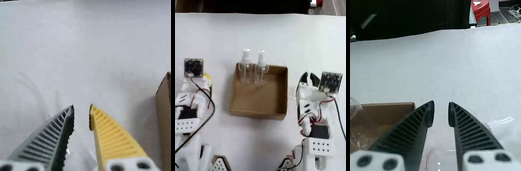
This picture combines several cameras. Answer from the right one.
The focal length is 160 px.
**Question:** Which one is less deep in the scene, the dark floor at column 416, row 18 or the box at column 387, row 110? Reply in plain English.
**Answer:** Looking at the dark floor at column 416, row 18 and the box at column 387, row 110, the camera sits closer to the box.

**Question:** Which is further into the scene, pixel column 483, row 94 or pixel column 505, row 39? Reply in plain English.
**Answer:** Of pixel column 483, row 94 and pixel column 505, row 39, the camera is farther from pixel column 505, row 39.

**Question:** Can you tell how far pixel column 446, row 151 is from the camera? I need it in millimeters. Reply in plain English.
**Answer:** As far as I can tell, pixel column 446, row 151 is 238 mm from the camera.

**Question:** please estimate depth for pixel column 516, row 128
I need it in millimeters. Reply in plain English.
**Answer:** From where the picture was taken, pixel column 516, row 128 is about 252 mm away.

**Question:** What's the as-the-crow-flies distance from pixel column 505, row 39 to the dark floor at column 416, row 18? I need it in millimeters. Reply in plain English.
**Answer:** The actual distance between pixel column 505, row 39 and the dark floor at column 416, row 18 is close to 287 mm.

